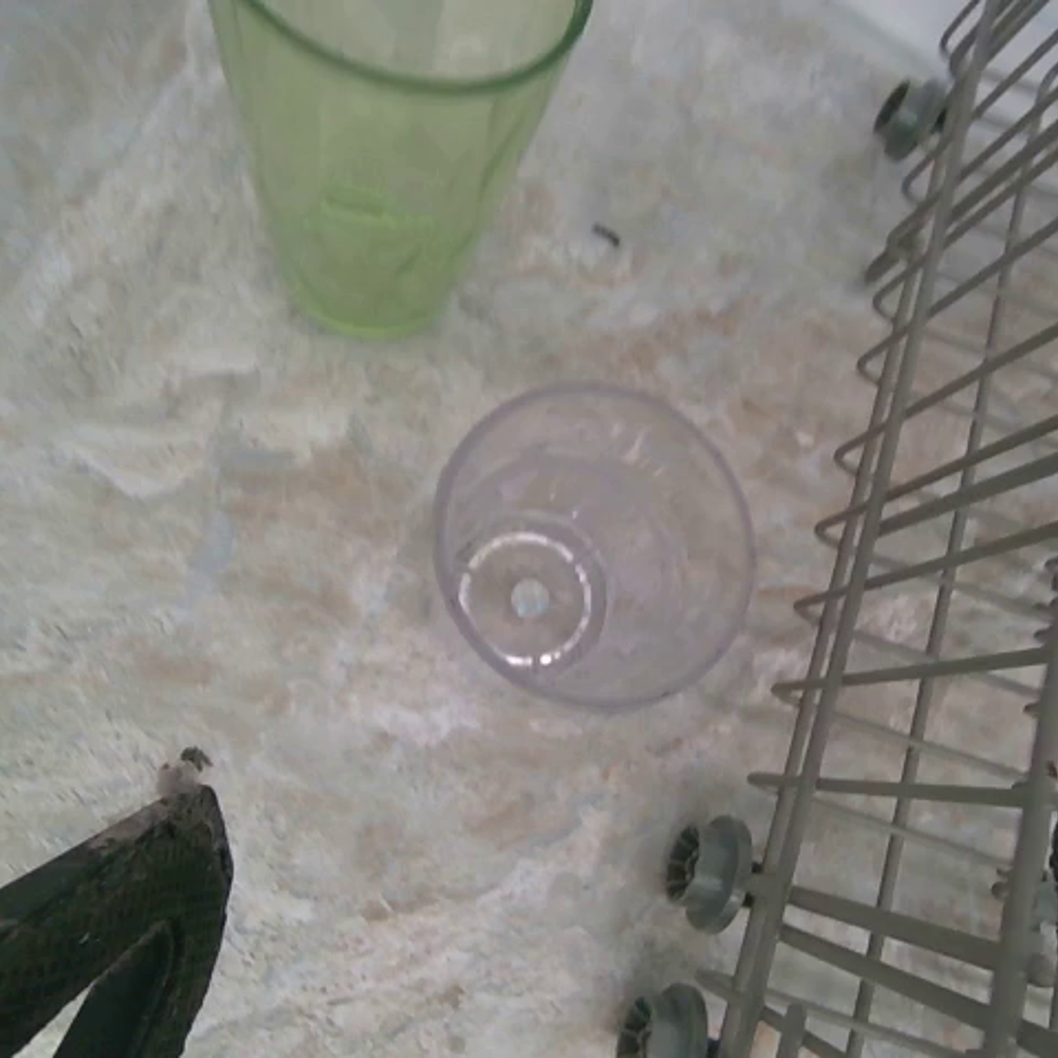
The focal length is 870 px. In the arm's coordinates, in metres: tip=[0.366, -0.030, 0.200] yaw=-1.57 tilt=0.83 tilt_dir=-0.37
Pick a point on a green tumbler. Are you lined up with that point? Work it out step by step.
Green tumbler: at (400, 155)
Spot straight below the gripper: (419, 798)
Gap right in the picture ≈ -0.027 m
Gap up in the picture ≈ 0.139 m
Picture right, in the arm's axes = (cos(yaw), sin(yaw)) = (cos(-1.57), sin(-1.57)) = (0.001, -1.000)
Picture up, in the arm's axes = (-sin(yaw), cos(yaw)) = (1.000, 0.001)
Move = gap right · picture right + gap up · picture up = -0.027 · (0.001, -1.000) + 0.139 · (1.000, 0.001) = (0.139, 0.027) m
Target = tip + move = (0.366, -0.030) + (0.139, 0.027) = (0.505, -0.003) m
Distance to move = √(0.139² + 0.027²) = 0.142 m
Lined up (within 0.02 m)? 0.142 ≥ 0.02, so no
